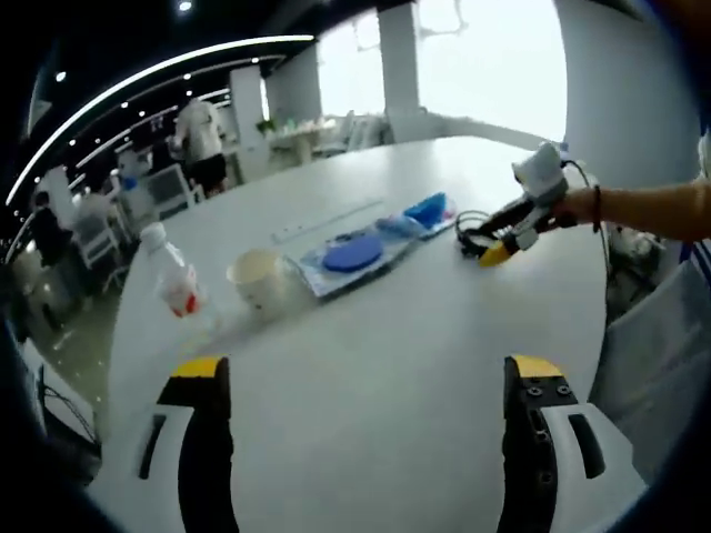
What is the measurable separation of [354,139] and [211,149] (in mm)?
1504

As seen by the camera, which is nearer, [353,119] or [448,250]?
[448,250]

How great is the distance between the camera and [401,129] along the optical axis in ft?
4.452

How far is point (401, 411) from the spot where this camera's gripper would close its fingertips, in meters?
0.121

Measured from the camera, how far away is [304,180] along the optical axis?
0.788 metres

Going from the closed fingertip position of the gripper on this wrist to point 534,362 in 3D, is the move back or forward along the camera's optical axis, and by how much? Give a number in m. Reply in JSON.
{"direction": "back", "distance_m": 0.040}

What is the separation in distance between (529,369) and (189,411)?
321 mm

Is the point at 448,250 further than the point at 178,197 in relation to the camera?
No

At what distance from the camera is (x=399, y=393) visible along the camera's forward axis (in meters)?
0.207

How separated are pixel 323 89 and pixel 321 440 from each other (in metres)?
4.792

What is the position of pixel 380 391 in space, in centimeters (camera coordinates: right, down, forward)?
(1.6, 13.1, 21.1)

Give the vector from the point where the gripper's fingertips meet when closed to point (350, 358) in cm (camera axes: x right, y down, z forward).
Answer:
(-1.3, 5.7, 12.2)

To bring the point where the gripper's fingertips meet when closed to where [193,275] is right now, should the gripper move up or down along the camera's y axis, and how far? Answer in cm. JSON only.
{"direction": "up", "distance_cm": 3.2}

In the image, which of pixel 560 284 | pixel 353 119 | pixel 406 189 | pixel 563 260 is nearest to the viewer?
pixel 560 284

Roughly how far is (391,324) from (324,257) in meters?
0.166

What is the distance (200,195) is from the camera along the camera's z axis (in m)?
1.889

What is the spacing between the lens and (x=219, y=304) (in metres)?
0.319

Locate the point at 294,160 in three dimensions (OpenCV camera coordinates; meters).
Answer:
(-1.196, -1.721, 3.657)

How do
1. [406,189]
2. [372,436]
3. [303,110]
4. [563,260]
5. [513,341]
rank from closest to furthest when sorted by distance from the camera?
[372,436] < [513,341] < [563,260] < [406,189] < [303,110]

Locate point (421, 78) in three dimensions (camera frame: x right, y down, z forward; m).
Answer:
(0.668, -2.150, 2.102)

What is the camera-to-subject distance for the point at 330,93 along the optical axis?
3.442 meters

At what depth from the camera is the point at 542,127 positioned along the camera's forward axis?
140.3 centimetres

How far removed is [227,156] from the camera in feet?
7.851

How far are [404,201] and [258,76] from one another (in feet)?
19.491

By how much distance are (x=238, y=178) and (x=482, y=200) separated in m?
3.008

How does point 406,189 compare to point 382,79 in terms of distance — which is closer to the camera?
point 406,189

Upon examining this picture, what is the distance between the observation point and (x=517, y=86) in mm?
1367
